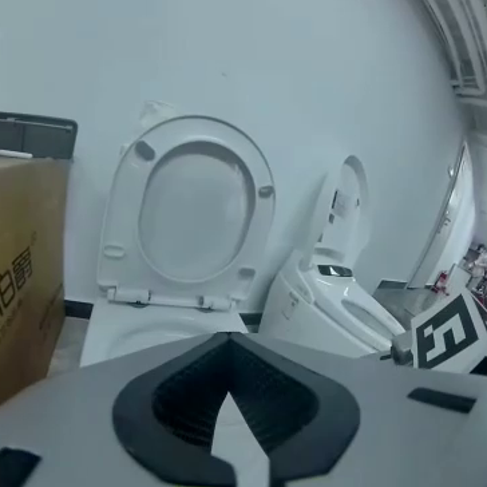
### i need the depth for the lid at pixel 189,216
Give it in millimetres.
415mm

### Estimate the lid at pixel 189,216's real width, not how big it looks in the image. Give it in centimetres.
34.4cm

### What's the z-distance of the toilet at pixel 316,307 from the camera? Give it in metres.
0.678m

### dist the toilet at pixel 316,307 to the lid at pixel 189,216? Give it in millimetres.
571mm

